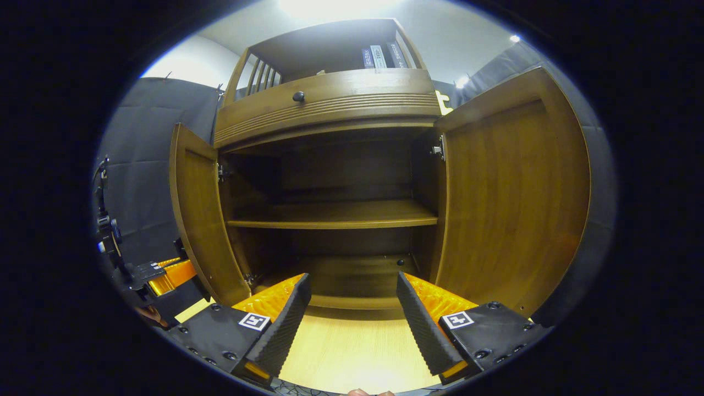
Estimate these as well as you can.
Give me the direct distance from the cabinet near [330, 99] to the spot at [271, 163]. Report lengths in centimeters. 45.0 cm or so.
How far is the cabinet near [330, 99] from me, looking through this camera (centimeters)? The cabinet near [330, 99] sits about 30.9 cm away.
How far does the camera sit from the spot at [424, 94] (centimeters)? Close to 28.2 cm.
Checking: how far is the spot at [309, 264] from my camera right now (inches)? Depth: 26.9 in.
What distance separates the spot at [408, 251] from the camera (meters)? Maybe 0.720 m.
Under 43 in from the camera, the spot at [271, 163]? Yes
